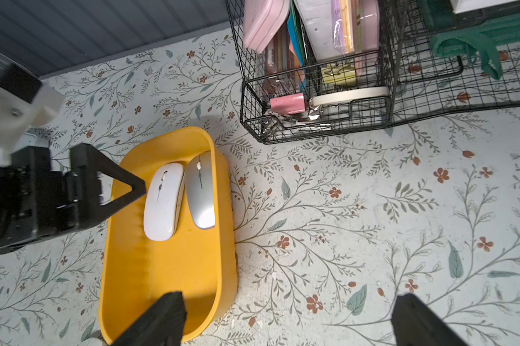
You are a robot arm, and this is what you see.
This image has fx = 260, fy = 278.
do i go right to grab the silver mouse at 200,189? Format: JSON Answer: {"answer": false}
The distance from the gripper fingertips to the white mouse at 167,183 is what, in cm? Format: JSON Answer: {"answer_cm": 34.2}
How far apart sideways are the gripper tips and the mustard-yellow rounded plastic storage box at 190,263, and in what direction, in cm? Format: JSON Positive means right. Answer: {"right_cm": -14.4}
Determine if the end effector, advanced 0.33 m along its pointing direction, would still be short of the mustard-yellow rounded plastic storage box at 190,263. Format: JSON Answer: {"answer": false}
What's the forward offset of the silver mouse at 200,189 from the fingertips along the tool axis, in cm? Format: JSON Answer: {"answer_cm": 25.1}
